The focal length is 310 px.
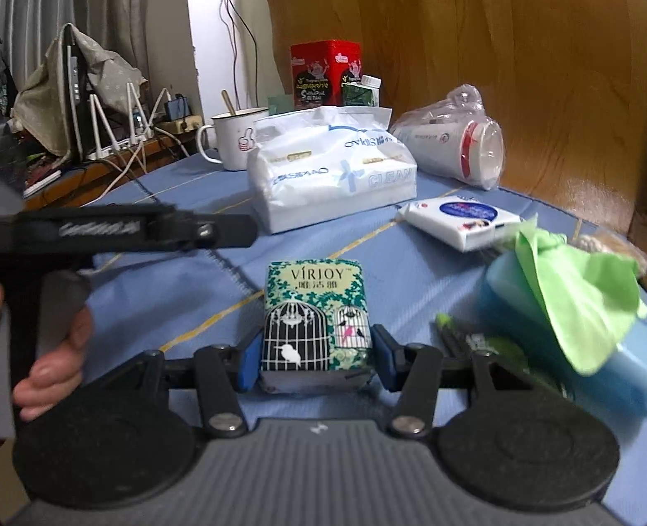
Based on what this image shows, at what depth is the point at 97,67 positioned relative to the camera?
0.503m

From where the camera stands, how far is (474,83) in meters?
0.349

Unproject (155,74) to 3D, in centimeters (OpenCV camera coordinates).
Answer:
(-50.6, -57.1, 70.6)

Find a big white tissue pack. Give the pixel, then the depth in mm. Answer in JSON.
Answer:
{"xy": [328, 166], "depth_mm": 261}

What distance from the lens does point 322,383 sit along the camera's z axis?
0.119 m

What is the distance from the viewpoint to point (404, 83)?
42.9 centimetres

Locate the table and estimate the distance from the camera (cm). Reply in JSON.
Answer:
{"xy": [166, 292], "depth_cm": 20.7}

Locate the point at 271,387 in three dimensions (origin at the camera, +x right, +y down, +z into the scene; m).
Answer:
(-0.021, 0.051, 0.119)

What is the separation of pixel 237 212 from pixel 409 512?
301 millimetres

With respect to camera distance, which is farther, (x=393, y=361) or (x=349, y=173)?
(x=349, y=173)

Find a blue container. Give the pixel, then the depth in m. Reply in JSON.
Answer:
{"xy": [510, 292], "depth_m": 0.139}

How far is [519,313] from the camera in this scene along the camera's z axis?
0.132 m

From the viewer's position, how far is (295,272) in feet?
0.466

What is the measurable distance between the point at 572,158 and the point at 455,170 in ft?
0.593

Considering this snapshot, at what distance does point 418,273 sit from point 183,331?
16.0 centimetres

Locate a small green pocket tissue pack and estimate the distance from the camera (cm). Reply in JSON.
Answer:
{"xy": [316, 317], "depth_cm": 12.5}

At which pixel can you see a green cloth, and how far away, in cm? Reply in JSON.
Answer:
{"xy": [580, 292], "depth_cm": 11.9}

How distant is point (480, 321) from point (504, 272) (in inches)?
1.22

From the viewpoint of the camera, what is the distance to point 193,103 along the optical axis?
64.1 cm

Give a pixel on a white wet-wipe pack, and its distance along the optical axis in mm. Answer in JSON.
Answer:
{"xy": [461, 220], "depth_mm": 210}

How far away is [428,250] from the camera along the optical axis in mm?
229

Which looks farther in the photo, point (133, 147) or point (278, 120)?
point (133, 147)

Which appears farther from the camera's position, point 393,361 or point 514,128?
point 514,128
